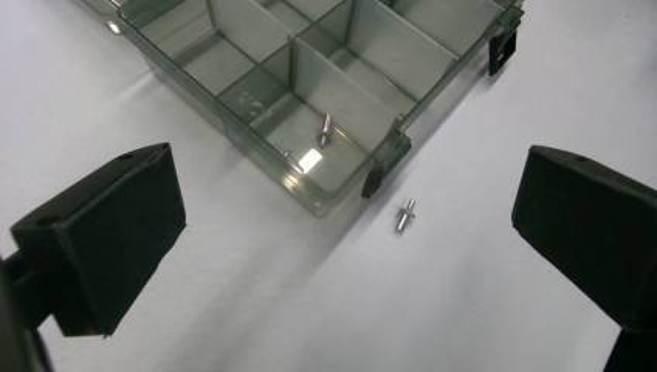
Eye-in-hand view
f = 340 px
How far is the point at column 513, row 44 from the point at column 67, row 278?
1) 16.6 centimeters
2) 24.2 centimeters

2)

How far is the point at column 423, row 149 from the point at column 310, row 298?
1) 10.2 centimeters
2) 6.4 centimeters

1)

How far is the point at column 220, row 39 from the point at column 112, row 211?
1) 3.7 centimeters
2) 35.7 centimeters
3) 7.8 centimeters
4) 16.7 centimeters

4)

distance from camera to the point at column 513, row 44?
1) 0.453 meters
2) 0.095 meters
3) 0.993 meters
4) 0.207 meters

4)

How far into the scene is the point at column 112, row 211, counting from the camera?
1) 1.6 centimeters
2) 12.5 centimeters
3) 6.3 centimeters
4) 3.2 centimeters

3)

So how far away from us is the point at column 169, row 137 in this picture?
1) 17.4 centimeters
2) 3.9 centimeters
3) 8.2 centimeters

1)

